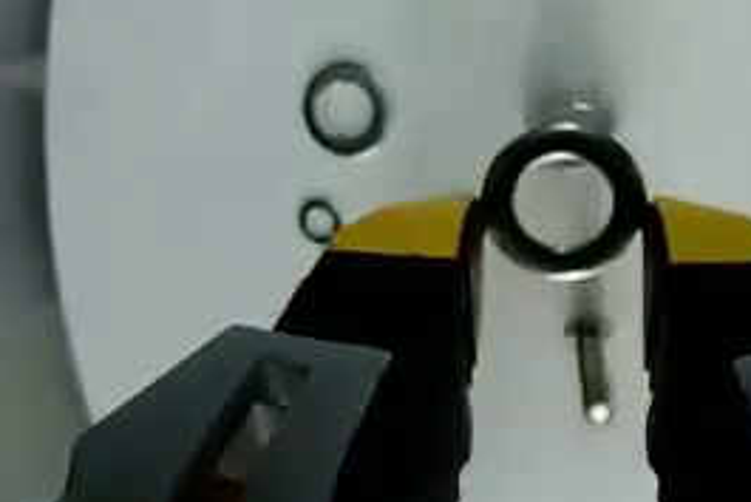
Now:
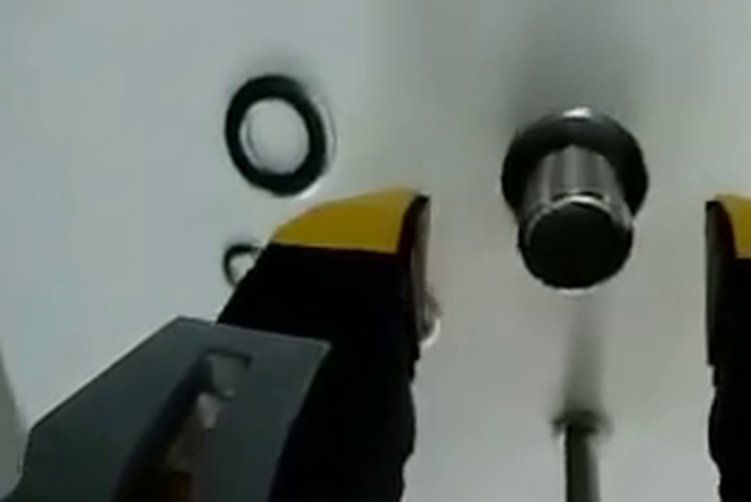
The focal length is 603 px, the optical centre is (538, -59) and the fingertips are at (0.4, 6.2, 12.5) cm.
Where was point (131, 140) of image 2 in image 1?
[209, 129]
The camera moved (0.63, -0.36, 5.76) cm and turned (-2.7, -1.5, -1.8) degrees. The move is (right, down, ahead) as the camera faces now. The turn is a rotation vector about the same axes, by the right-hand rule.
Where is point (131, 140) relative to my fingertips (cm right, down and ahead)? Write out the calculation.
In image 1: (209, 129)
Lens distortion: too large to triangulate
Estimated depth ≈ 15.7 cm
Right of the camera ≈ -13.4 cm
Down from the camera ≈ 6.5 cm
Offset = (right, down, depth) - fingertips = (-13.4, 6.5, 15.7) - (0.4, 6.2, 12.5) = (-13.8, 0.3, 3.2) cm
Between the fingers? no
